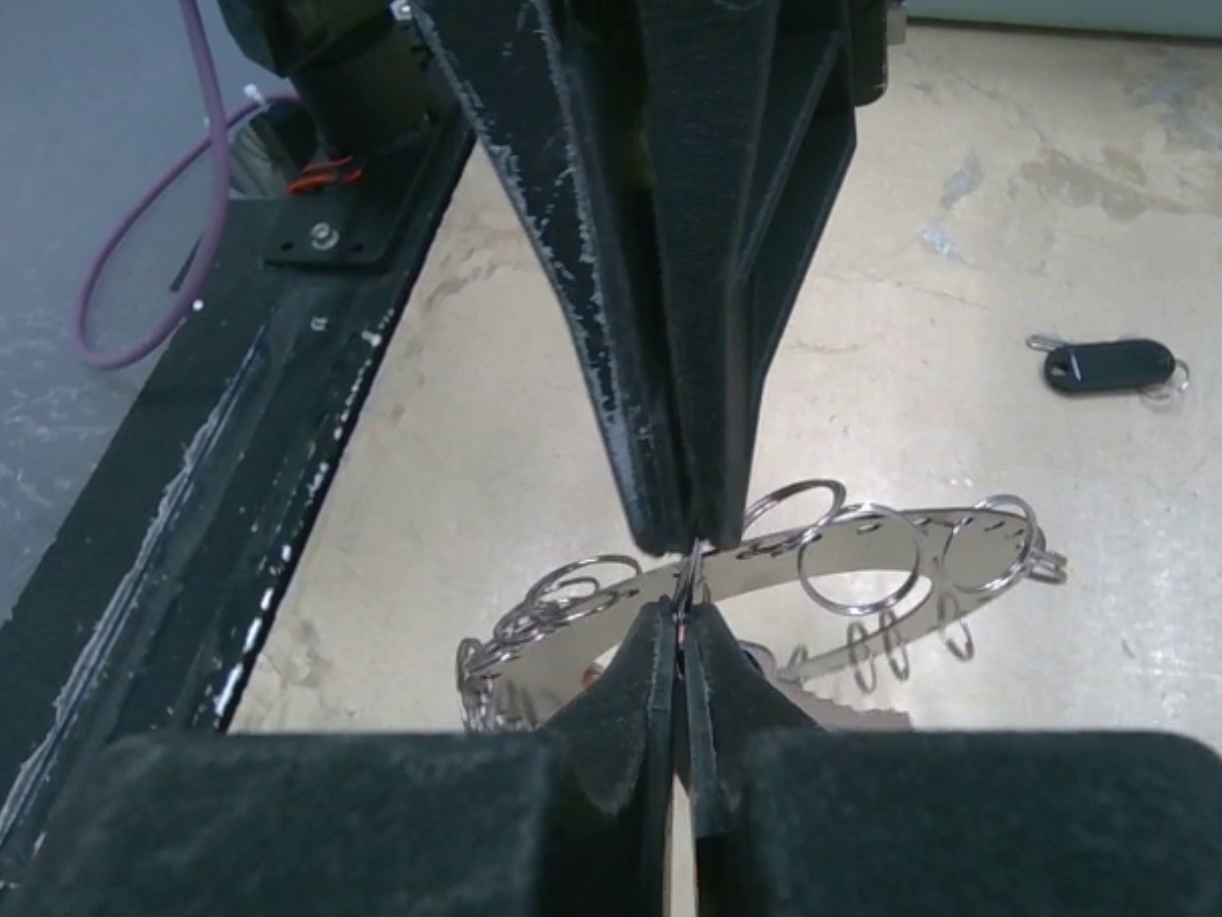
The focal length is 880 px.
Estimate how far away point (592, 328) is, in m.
0.116
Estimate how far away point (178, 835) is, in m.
0.032
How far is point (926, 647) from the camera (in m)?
0.301
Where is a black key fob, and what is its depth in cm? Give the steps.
Location: (1113, 366)
Opposite edges: (1042, 364), (1183, 369)
Apparent size = √((1183 - 1042)² + (369 - 364)²) = 141 px
True size ≈ 5.2 cm
Distance from the camera = focal length · true size / apparent size = 880 · 5.2 / 141 = 32.5 cm
